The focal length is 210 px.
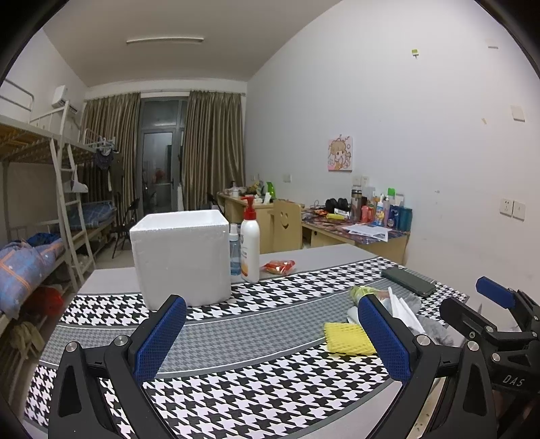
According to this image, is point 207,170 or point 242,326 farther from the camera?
point 207,170

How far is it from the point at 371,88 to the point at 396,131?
455 millimetres

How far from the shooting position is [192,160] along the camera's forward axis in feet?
11.239

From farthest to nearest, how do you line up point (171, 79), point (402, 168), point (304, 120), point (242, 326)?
point (171, 79) > point (304, 120) > point (402, 168) > point (242, 326)

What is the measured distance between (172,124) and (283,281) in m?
4.004

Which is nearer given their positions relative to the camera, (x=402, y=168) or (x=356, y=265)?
(x=356, y=265)

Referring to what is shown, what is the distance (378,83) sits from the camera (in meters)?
1.114

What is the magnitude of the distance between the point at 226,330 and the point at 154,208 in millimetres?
3897

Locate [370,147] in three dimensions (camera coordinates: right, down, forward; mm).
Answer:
(746, -660, 1343)

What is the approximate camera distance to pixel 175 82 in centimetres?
285.2

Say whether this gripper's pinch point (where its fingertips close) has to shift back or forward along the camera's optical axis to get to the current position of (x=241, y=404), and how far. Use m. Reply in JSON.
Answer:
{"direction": "forward", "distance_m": 0.048}

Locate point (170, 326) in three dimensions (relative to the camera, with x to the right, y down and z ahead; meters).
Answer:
(-0.048, 0.043, 0.084)

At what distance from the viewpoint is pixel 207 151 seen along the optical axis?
3530 millimetres

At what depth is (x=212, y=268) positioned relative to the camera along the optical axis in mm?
361

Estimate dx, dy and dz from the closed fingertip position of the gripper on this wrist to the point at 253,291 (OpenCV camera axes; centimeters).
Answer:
(-3.9, 8.9, 31.7)

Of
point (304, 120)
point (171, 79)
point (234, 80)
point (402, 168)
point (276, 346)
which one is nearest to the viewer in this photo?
point (276, 346)

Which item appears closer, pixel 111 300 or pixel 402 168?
pixel 111 300

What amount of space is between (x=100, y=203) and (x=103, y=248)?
0.784 metres

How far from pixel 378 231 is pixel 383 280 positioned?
63.8 cm

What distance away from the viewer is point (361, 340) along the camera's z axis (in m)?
0.271

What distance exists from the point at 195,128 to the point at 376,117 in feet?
10.487

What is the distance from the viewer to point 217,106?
10.956 ft

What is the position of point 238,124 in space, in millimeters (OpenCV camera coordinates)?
(-637, -2170, 3617)

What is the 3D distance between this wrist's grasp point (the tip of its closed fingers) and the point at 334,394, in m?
0.188

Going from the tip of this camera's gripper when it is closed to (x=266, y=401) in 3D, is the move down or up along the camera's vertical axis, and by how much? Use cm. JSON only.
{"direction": "down", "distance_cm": 15.9}

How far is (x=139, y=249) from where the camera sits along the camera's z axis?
0.300m

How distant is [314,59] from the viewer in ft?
5.464
